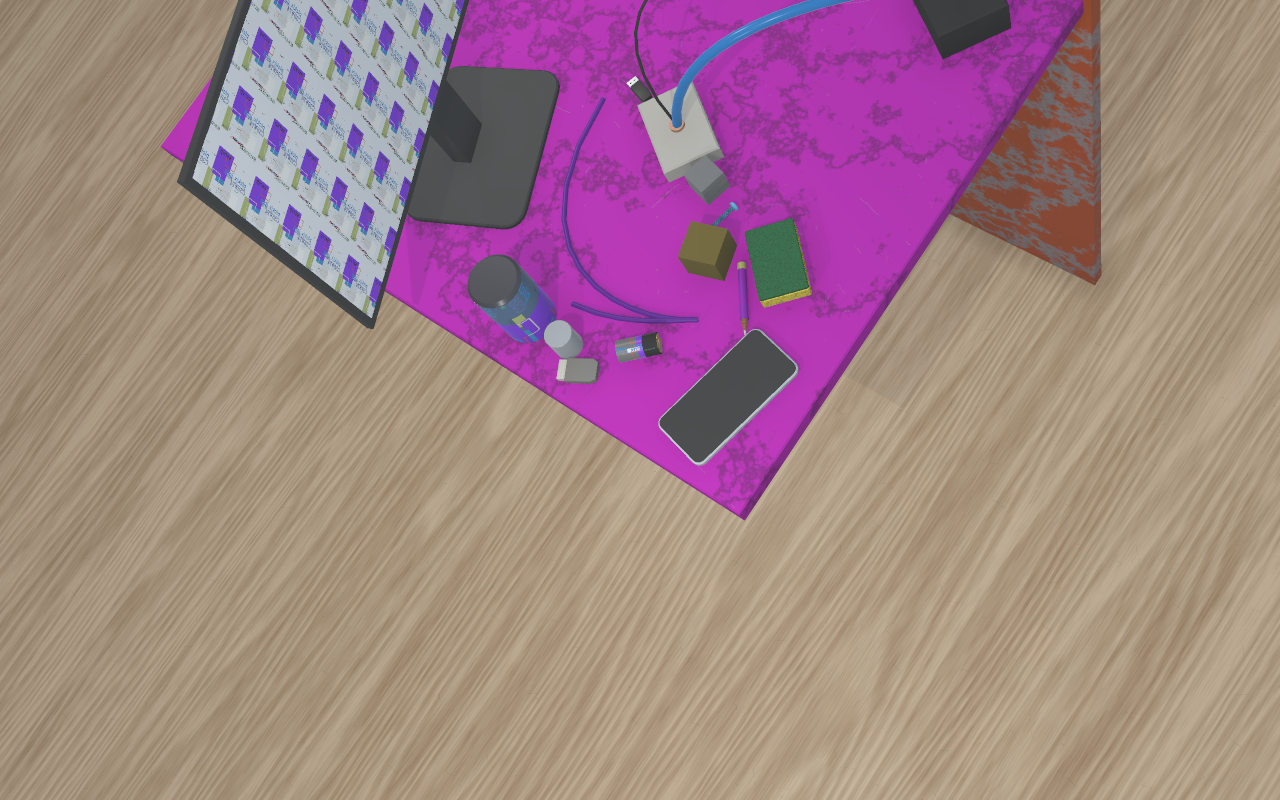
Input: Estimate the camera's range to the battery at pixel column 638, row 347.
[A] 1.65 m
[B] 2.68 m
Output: A
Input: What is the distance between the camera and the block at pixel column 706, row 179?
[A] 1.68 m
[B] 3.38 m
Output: A
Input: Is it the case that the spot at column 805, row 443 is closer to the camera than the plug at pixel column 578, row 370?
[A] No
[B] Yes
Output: A
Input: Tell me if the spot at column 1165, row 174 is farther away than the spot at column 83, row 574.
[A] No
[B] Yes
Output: A
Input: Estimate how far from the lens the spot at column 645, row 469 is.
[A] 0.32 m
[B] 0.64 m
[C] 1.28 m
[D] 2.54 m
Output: D
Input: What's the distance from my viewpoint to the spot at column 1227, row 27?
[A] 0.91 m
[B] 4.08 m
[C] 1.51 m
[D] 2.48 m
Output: D
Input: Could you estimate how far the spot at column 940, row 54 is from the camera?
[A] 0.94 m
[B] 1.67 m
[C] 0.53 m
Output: B
